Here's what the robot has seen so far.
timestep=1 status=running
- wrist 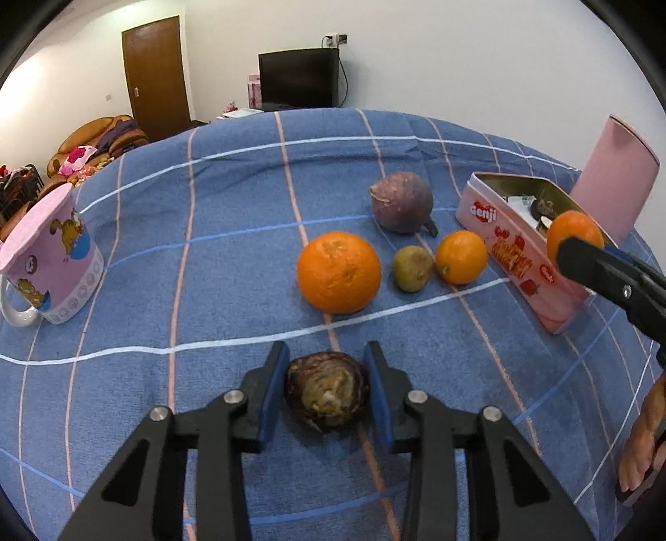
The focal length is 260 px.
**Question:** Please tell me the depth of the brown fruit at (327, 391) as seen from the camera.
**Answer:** 9.2 cm

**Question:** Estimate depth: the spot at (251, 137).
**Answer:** 20.6 cm

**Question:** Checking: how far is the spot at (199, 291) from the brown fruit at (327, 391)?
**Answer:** 10.4 cm

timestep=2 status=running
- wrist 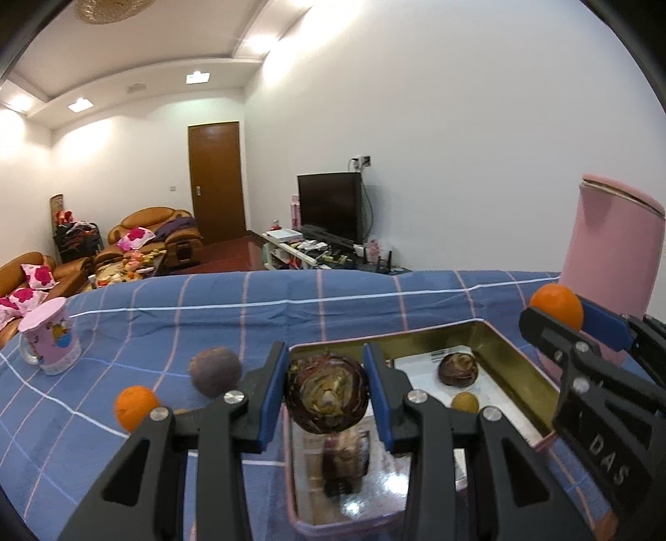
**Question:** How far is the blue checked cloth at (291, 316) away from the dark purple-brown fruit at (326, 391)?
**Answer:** 18.7 cm

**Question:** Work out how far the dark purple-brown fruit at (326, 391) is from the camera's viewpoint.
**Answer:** 9.2 cm

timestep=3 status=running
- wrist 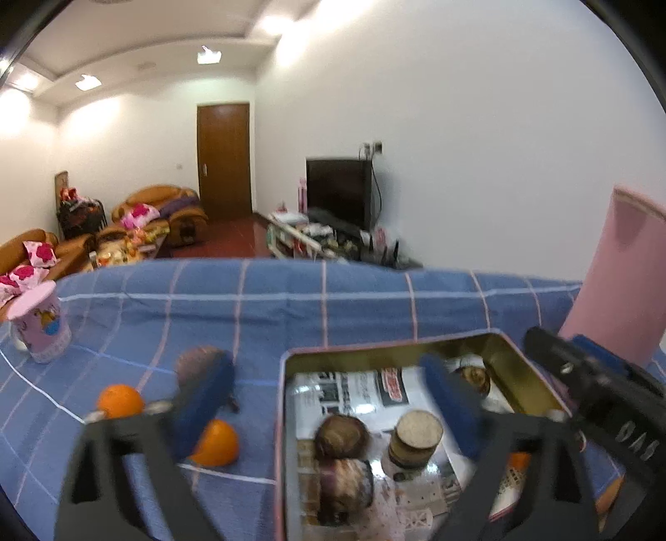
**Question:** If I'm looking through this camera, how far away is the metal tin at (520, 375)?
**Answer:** 16.4 cm

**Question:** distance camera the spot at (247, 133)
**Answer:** 359.2 cm

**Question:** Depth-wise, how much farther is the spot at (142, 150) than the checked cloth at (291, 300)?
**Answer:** 254.5 cm

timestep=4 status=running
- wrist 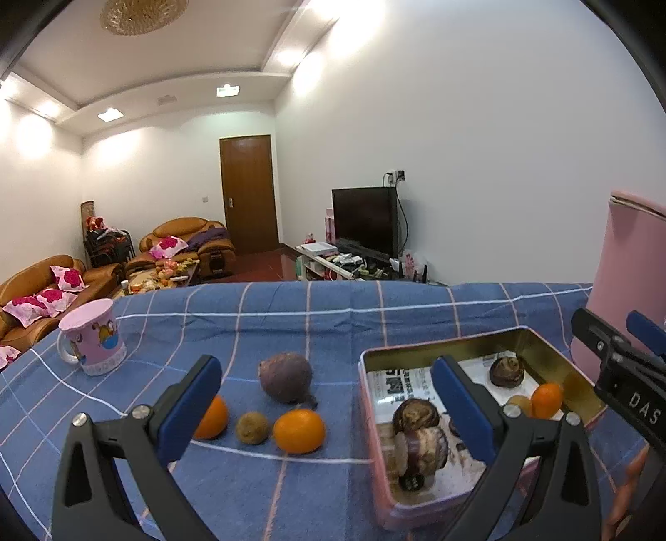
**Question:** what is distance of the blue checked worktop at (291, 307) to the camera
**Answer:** 31.2 cm

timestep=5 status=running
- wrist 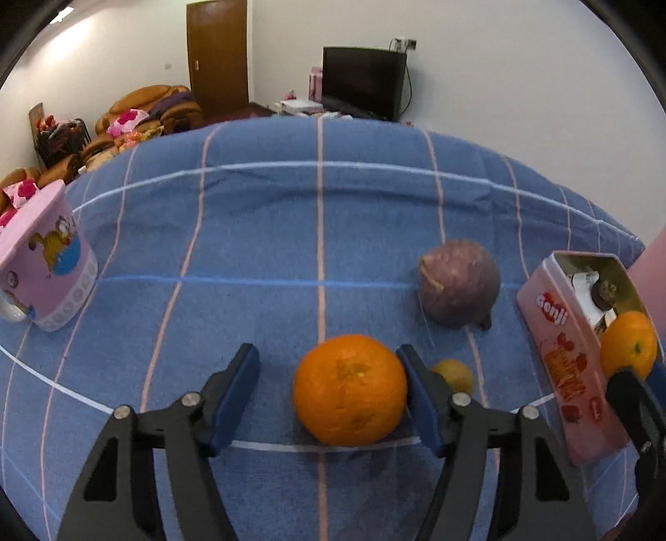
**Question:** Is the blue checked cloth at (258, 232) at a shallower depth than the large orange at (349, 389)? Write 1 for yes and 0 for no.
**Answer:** 0

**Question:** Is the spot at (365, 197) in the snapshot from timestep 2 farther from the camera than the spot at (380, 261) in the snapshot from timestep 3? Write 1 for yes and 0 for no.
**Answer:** 1

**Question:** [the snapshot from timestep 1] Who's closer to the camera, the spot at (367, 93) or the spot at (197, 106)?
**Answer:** the spot at (367, 93)

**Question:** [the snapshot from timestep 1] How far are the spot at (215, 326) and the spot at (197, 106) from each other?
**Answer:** 419.2 cm

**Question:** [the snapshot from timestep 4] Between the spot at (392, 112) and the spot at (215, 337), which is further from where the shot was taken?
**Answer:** the spot at (392, 112)

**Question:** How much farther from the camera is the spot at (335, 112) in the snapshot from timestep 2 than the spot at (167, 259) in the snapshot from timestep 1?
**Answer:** 145.0 cm

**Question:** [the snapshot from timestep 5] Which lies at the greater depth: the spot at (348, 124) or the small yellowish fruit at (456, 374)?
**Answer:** the spot at (348, 124)

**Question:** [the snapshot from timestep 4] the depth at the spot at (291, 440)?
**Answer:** 16.2 cm

